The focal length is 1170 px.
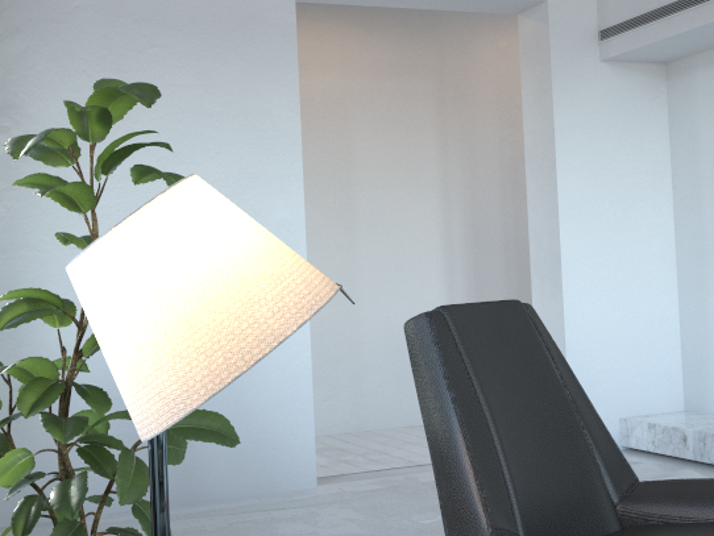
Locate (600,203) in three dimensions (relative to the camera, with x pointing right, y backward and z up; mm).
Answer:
(1177, -5584, 312)

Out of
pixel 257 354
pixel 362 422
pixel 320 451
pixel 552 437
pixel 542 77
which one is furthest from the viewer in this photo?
pixel 362 422

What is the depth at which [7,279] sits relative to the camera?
4.62 m

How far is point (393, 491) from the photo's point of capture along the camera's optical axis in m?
4.81

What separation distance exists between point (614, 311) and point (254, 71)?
6.79 ft

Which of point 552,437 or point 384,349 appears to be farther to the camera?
point 384,349

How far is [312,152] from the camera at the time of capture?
676 cm

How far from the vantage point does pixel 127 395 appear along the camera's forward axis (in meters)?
1.47

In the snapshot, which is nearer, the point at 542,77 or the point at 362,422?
the point at 542,77

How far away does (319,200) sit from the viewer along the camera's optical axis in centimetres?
677

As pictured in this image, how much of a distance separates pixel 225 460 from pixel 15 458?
2523mm

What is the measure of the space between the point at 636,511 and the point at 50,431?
45.7 inches

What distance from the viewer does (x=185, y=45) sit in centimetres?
489

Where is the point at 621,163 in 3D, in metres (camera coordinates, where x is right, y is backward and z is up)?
(1.29, -5.63, 0.51)

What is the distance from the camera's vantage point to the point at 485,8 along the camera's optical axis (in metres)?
5.64

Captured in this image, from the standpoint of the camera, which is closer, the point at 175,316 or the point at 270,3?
the point at 175,316

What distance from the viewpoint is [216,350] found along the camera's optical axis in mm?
1396

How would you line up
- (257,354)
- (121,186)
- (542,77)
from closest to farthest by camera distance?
(257,354) < (121,186) < (542,77)

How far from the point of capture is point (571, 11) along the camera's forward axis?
556 centimetres

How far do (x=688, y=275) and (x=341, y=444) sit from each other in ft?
6.72

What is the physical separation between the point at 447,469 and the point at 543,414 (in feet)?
0.97

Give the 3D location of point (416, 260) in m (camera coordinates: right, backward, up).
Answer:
(0.36, -6.97, 0.05)

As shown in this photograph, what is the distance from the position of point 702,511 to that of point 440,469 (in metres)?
0.57
